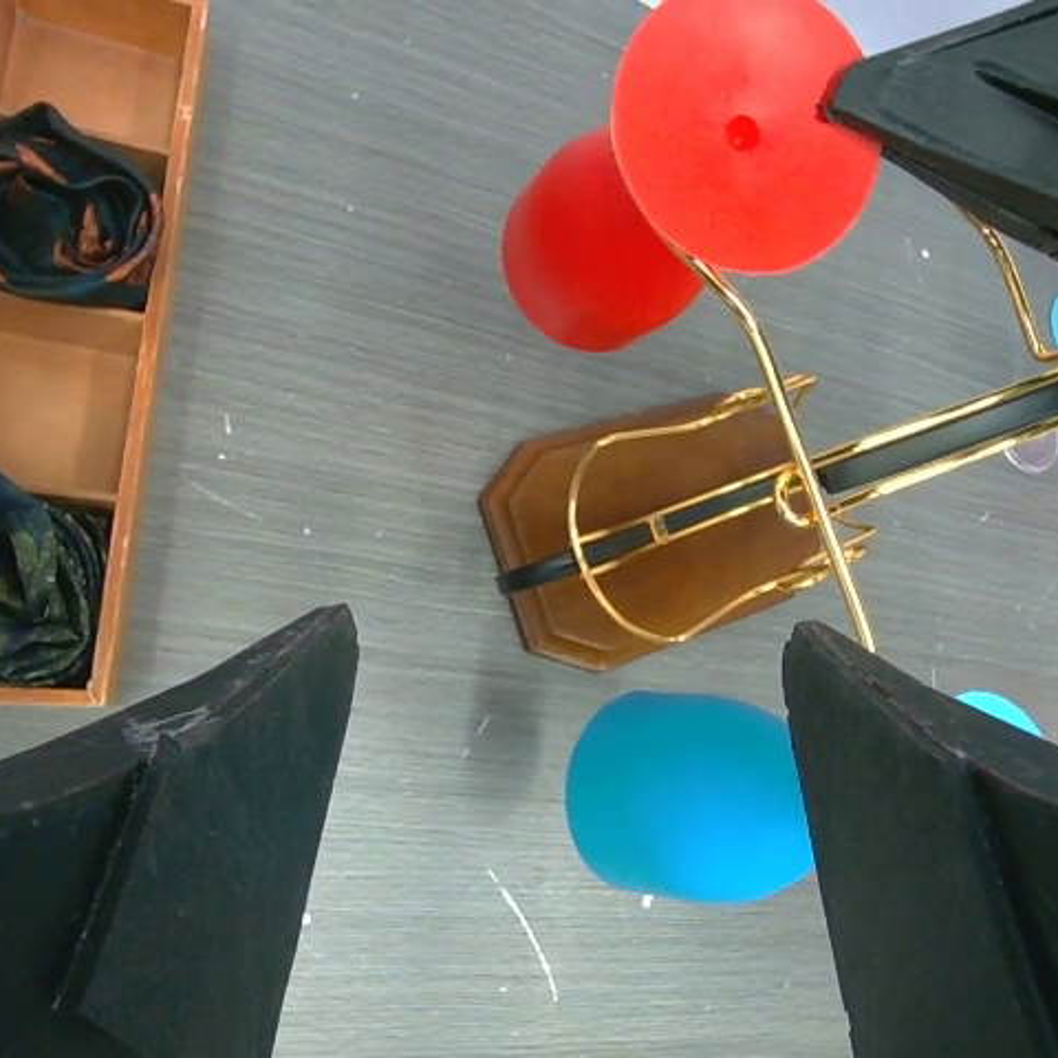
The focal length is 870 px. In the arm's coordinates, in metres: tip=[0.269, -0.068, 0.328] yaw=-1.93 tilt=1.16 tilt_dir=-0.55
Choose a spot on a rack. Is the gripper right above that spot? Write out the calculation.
Rack: at (646, 519)
Where the gripper would land: (323, 699)
Error right in the picture ≈ 0.163 m
Error up in the picture ≈ 0.101 m
Picture right, in the arm's axes = (cos(yaw), sin(yaw)) = (cos(-1.93), sin(-1.93)) = (-0.352, -0.936)
Picture up, in the arm's axes = (-sin(yaw), cos(yaw)) = (0.936, -0.352)
Move = error right × picture right + error up × picture up = 0.163 × (-0.352, -0.936) + 0.101 × (0.936, -0.352) = (0.037, -0.188) m
Target = tip + move = (0.269, -0.068) + (0.037, -0.188) = (0.306, -0.256) m
Distance to move = √(0.037² + (-0.188)²) = 0.192 m
Lined up (within 0.02 m)? 0.192 ≥ 0.02, so no
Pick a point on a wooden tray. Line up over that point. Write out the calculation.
Wooden tray: at (150, 441)
Where the gripper would land: (323, 699)
Error right in the picture ≈ -0.092 m
Error up in the picture ≈ 0.119 m
Picture right, in the arm's axes = (cos(yaw), sin(yaw)) = (cos(-1.93), sin(-1.93)) = (-0.352, -0.936)
Picture up, in the arm's axes = (-sin(yaw), cos(yaw)) = (0.936, -0.352)
Move = error right × picture right + error up × picture up = -0.092 × (-0.352, -0.936) + 0.119 × (0.936, -0.352) = (0.144, 0.044) m
Target = tip + move = (0.269, -0.068) + (0.144, 0.044) = (0.413, -0.024) m
Distance to move = √(0.144² + 0.044²) = 0.151 m
Lined up already (within 0.02 m)? 0.151 ≥ 0.02, so no
